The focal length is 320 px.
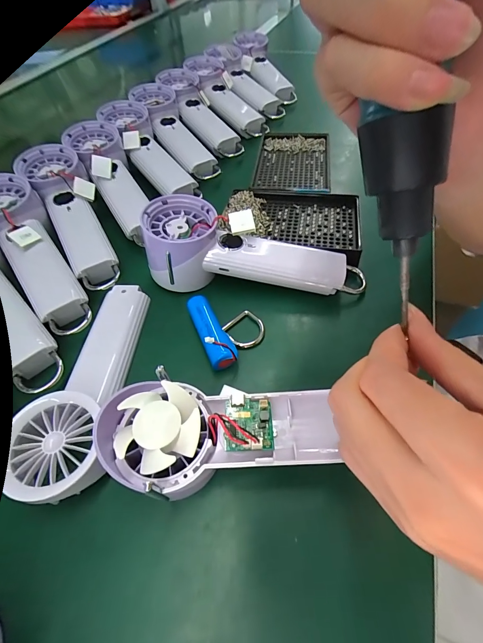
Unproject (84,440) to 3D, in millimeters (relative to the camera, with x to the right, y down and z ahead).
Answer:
(-95, 72, 193)

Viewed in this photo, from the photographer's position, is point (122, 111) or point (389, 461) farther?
point (122, 111)

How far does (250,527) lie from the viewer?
185 millimetres

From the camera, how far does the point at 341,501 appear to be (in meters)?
0.186

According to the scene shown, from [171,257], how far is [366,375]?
183 mm

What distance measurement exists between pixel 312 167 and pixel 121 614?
441mm

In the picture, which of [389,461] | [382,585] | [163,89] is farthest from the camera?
[163,89]

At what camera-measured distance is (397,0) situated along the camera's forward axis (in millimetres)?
92

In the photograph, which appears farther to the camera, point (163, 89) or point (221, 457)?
point (163, 89)

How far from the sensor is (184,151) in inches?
17.16

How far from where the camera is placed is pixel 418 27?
94mm

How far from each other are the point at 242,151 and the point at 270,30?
0.903 meters

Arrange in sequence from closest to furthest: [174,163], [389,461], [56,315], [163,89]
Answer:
[389,461] → [56,315] → [174,163] → [163,89]

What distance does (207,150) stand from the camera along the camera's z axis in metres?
0.428

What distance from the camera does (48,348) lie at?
24.2cm

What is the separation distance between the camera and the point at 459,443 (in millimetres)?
98

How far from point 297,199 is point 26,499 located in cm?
33.9

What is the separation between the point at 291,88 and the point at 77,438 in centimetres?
60.2

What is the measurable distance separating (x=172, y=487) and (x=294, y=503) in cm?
7.4

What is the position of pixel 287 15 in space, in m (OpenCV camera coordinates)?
(0.163, -1.096, 1.144)

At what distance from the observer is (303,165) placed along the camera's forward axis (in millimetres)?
406

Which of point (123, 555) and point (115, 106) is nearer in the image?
point (123, 555)

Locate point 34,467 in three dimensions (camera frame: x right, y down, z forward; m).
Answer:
(-0.118, 0.084, 0.183)
